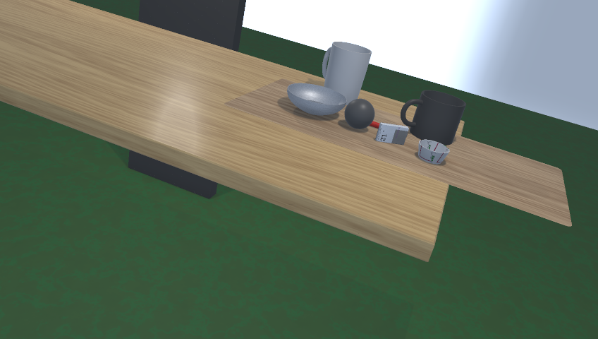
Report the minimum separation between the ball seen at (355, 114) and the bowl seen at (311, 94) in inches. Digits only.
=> 0.3
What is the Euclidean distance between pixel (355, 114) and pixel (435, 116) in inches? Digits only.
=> 6.1
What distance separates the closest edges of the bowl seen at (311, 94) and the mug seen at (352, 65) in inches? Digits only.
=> 1.2
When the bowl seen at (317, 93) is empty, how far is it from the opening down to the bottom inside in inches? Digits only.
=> 1.1
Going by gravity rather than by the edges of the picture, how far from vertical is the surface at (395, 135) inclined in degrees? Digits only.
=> 0
